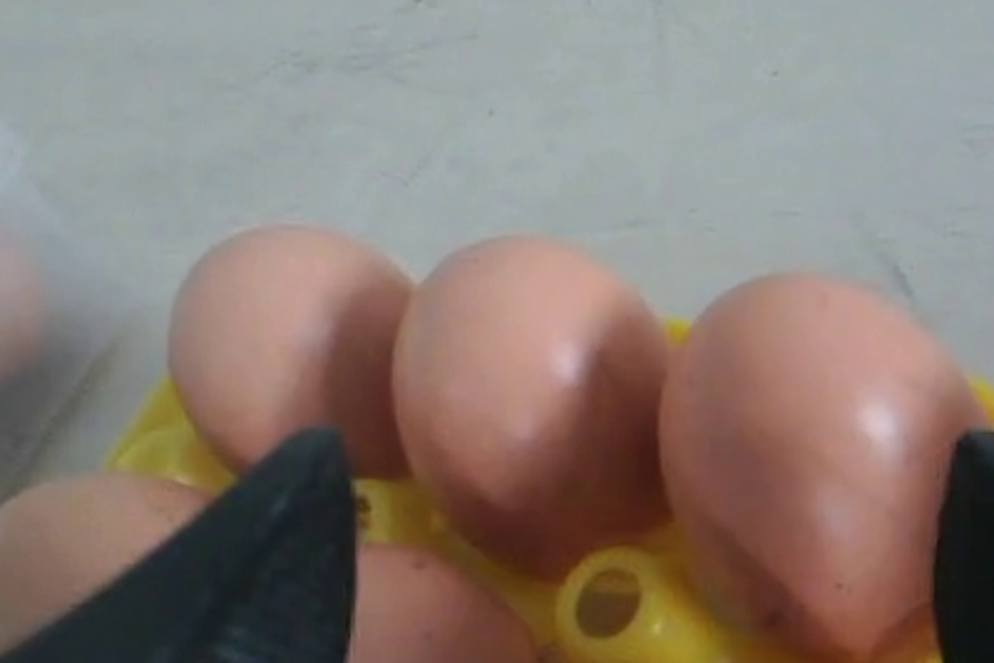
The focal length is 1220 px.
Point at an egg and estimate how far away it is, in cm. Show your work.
Location: (811, 465)
Opposite edges: (756, 629), (856, 286)
Size in the image = sqrt((856 - 756)^2 + (629 - 286)^2) = 357 px
Physical size: about 4.4 cm
Distance = focal length * physical size / size in the image = 1220 * 4.4 / 357 = 15.0 cm
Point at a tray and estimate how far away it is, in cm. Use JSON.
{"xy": [612, 599], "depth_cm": 16.4}
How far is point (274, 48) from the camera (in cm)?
38.9
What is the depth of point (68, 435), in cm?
29.8
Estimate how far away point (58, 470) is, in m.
0.290
